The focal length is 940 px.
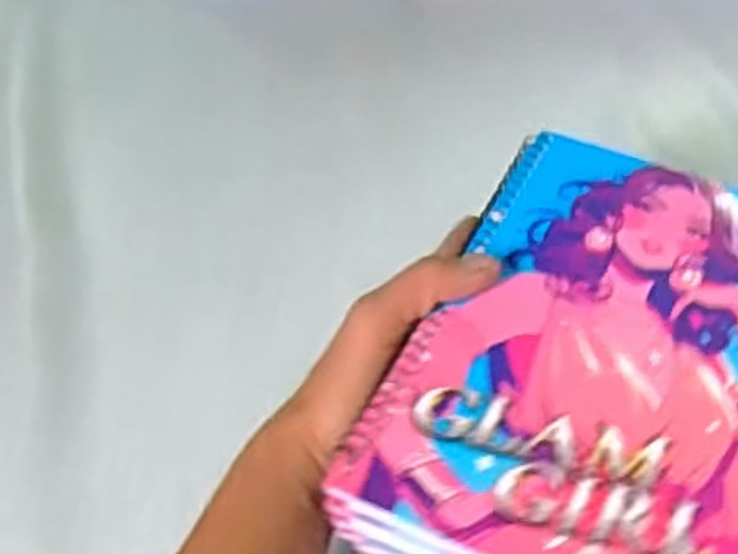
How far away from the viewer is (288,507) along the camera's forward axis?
1.187 feet

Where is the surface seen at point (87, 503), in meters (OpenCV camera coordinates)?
(-0.134, 0.109, 0.470)

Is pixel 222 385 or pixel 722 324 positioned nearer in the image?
pixel 722 324

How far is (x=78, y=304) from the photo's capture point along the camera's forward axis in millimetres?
529

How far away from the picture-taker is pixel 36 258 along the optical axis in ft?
1.918

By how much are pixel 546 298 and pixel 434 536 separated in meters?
0.107

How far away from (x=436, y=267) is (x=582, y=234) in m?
0.070

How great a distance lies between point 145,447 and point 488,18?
38.3 cm

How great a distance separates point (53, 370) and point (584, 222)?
0.950ft

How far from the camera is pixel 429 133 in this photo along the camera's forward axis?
1.976 ft

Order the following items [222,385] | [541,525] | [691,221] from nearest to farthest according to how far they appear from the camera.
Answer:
[541,525], [691,221], [222,385]

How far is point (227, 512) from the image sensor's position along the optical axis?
358 mm

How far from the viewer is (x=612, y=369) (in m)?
0.350

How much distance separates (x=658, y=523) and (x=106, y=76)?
0.494 metres

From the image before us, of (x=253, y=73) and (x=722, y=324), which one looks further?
(x=253, y=73)

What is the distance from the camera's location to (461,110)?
61.3cm

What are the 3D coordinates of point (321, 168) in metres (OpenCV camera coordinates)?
(-0.028, -0.067, 0.583)

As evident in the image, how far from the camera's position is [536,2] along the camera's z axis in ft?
2.223

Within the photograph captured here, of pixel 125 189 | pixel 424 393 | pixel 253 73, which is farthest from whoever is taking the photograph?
pixel 253 73

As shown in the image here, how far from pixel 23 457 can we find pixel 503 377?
0.261 metres

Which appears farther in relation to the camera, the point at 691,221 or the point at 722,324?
the point at 691,221

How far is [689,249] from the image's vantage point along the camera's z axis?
381mm

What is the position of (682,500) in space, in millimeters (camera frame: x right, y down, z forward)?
(107, 76, 315)
